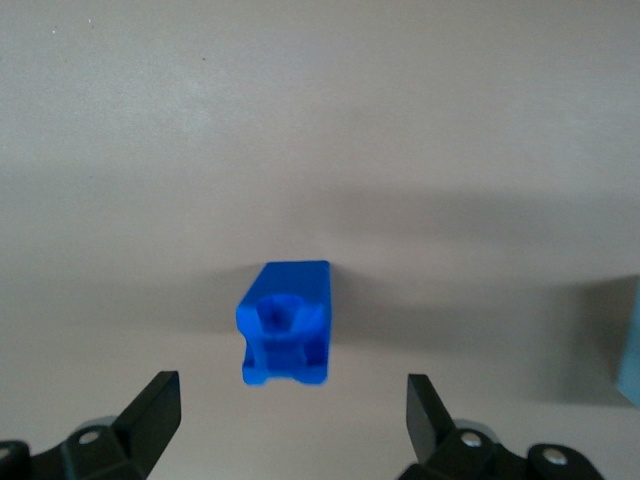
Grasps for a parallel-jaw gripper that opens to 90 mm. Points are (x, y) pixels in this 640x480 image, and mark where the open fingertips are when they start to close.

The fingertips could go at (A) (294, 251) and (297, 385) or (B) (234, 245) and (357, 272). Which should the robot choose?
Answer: A

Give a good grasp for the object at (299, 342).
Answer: [[229, 326], [347, 320]]

